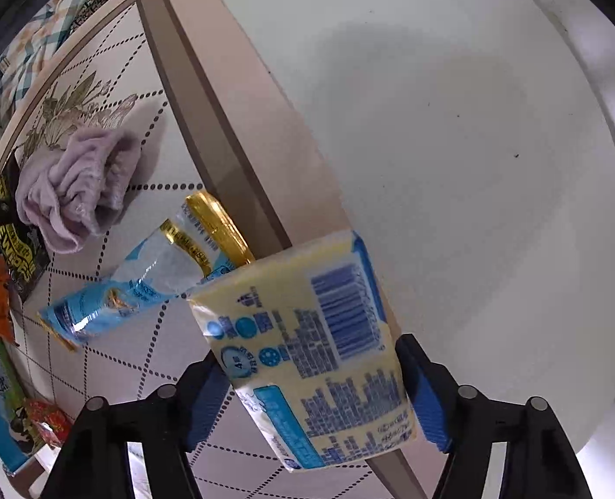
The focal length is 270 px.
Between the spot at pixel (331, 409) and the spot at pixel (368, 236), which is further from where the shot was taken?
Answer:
The spot at pixel (368, 236)
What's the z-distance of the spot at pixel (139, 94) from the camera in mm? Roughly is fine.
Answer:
113 millimetres
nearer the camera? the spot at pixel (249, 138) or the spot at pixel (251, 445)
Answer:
The spot at pixel (249, 138)
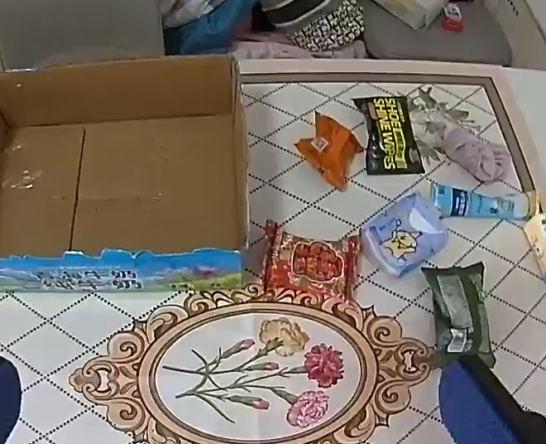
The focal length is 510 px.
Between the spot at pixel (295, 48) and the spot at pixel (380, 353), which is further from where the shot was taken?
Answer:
The spot at pixel (295, 48)
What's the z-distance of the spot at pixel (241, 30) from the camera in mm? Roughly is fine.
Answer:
1209 millimetres
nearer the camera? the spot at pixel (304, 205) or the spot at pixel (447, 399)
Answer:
The spot at pixel (447, 399)
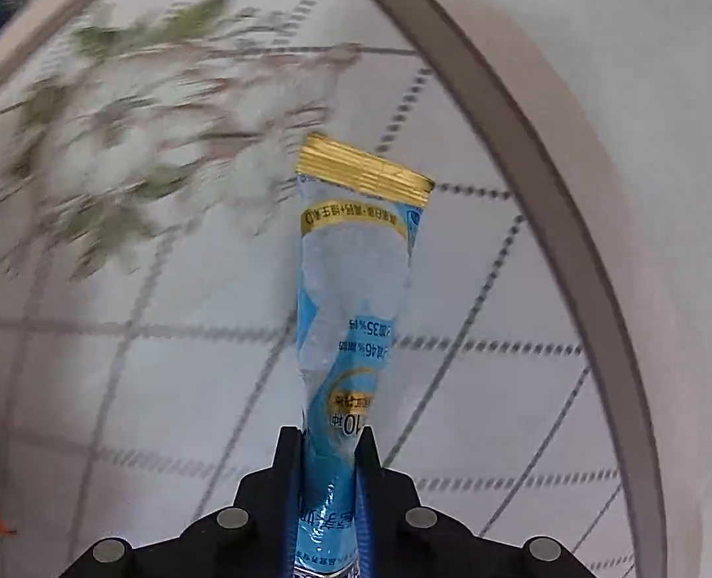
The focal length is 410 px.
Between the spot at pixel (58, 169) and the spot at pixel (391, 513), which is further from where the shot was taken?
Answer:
The spot at pixel (58, 169)
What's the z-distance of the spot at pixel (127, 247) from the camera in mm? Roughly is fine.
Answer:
127 millimetres
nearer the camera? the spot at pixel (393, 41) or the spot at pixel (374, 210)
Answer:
The spot at pixel (374, 210)
